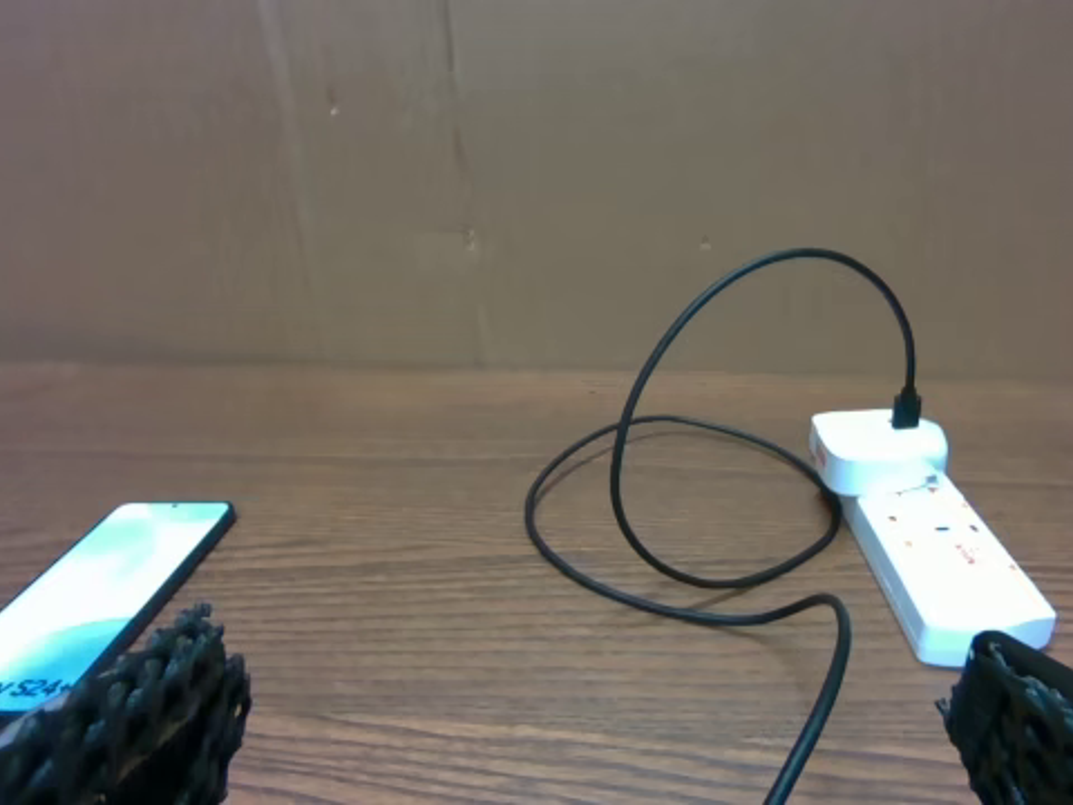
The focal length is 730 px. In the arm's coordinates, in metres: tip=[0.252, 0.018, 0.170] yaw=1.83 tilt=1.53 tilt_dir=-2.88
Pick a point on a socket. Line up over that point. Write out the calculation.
Socket: at (931, 548)
Going straight down, the gripper lands: below the picture
Offset right in the picture ~ 0.155 m
Offset up in the picture ~ 0.219 m
Picture right, in the arm's axes = (cos(yaw), sin(yaw)) = (cos(1.83), sin(1.83)) = (-0.256, 0.967)
Picture up, in the arm's axes = (-sin(yaw), cos(yaw)) = (-0.967, -0.256)
Move = offset right * picture right + offset up * picture up = 0.155 * (-0.256, 0.967) + 0.219 * (-0.967, -0.256) = (-0.251, 0.094) m
Target = tip + move = (0.252, 0.018) + (-0.251, 0.094) = (0.001, 0.112) m
Length of the move = sqrt((-0.251)**2 + 0.094**2) = 0.268 m
Already lined up (within 0.02 m)? 0.268 >= 0.02, so no
